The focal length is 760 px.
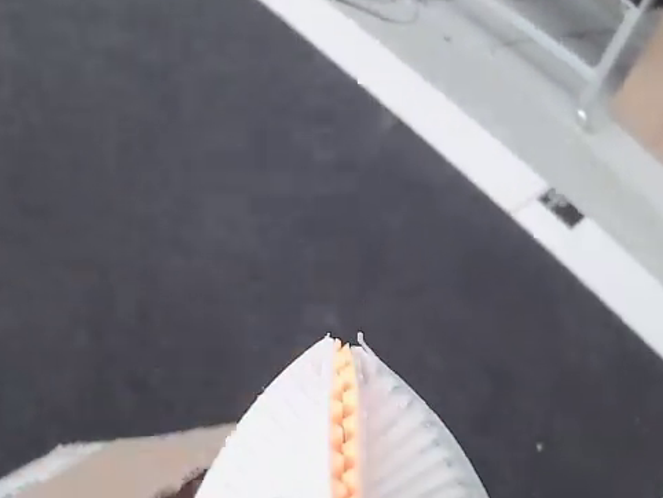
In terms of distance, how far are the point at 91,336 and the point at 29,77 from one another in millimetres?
251

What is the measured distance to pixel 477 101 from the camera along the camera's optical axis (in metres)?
2.70

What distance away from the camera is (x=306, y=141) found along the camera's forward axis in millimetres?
634

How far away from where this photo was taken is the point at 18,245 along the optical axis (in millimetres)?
437

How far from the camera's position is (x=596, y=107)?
3197 mm

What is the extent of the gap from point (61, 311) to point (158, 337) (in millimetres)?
61

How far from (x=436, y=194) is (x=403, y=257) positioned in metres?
0.10

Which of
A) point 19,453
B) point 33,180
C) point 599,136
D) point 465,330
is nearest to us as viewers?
point 19,453

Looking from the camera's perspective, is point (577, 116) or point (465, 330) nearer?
point (465, 330)

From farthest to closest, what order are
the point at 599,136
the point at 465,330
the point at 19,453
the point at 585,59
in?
1. the point at 585,59
2. the point at 599,136
3. the point at 465,330
4. the point at 19,453

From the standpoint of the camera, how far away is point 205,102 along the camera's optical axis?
24.34 inches

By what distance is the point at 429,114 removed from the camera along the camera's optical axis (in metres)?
0.77

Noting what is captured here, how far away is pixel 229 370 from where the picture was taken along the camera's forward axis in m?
0.44

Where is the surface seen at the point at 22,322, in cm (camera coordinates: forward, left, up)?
(40.2, 17.8, -4.3)

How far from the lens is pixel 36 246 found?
17.45 inches

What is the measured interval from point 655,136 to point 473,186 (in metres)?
2.79

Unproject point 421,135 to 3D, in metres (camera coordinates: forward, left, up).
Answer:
(0.720, -0.086, 0.109)

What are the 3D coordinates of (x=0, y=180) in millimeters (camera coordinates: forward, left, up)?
(467, 224, 45)

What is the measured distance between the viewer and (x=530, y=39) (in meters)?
3.46

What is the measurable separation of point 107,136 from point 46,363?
0.21m

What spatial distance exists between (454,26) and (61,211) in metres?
2.93

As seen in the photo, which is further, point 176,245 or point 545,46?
point 545,46

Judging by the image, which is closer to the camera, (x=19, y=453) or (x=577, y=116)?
(x=19, y=453)
